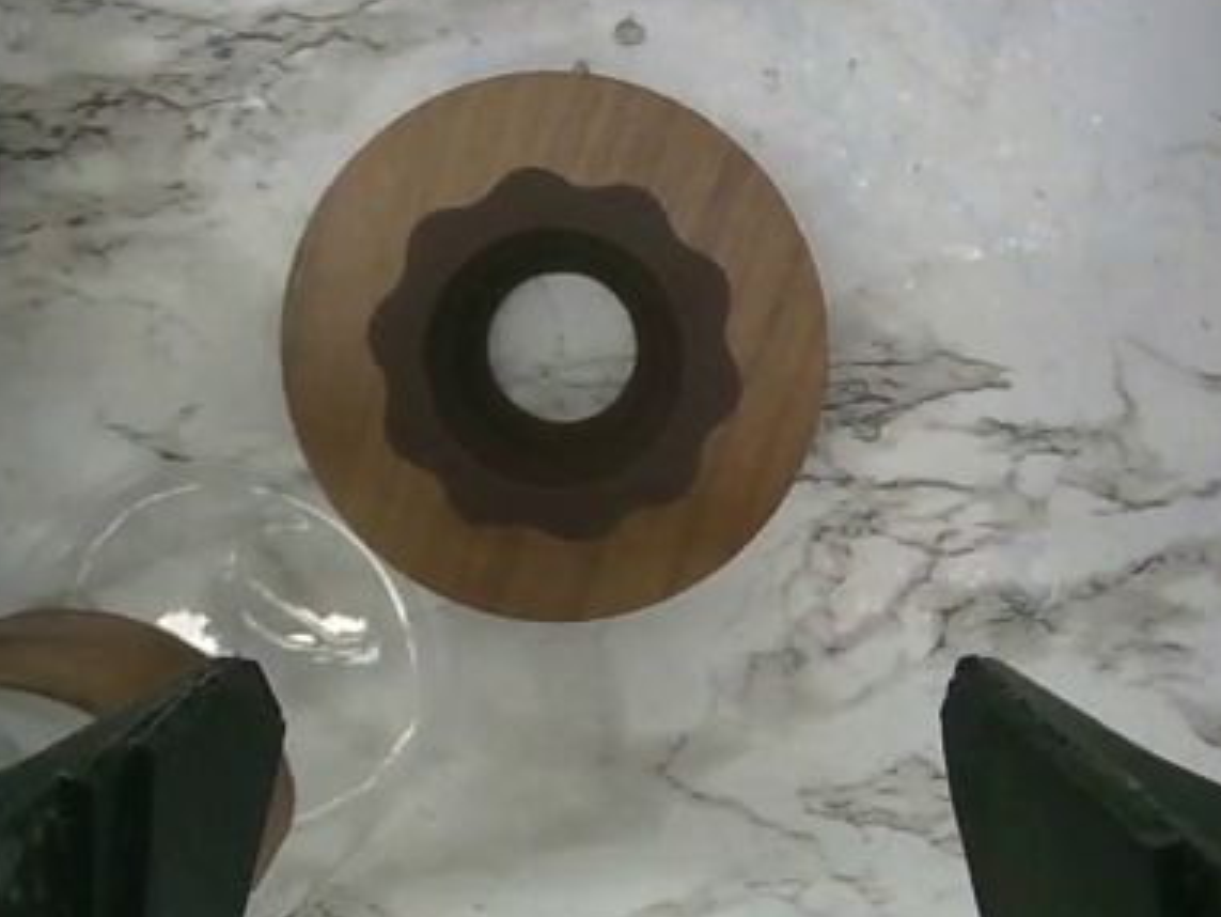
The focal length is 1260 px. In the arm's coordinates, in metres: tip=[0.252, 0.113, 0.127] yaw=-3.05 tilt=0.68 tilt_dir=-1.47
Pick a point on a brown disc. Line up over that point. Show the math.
Brown disc: pixel (517, 181)
Spot straight below the gripper: (628, 544)
Gap right in the picture ≈ -0.018 m
Gap up in the picture ≈ 0.066 m
Picture right, in the arm's axes = (cos(yaw), sin(yaw)) = (cos(-3.05), sin(-3.05)) = (-0.996, -0.091)
Picture up, in the arm's axes = (-sin(yaw), cos(yaw)) = (0.091, -0.996)
Move = gap right × picture right + gap up × picture up = -0.018 × (-0.996, -0.091) + 0.066 × (0.091, -0.996) = (0.024, -0.064) m
Goal = tip + move = (0.252, 0.113) + (0.024, -0.064) = (0.276, 0.049) m
Length of the move = √(0.024² + (-0.064)²) = 0.068 m
Lined up to begin with (within 0.02 m)? 0.068 ≥ 0.02, so no
